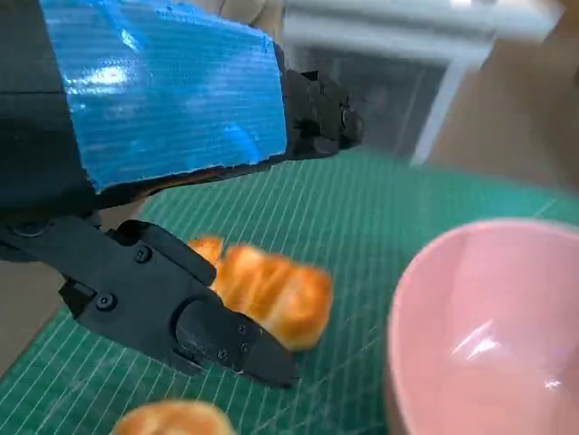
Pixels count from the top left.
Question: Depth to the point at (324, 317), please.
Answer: about 0.241 m

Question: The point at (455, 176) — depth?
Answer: about 0.415 m

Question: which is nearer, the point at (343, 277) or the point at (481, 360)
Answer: the point at (481, 360)

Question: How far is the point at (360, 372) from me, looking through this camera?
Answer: about 0.238 m

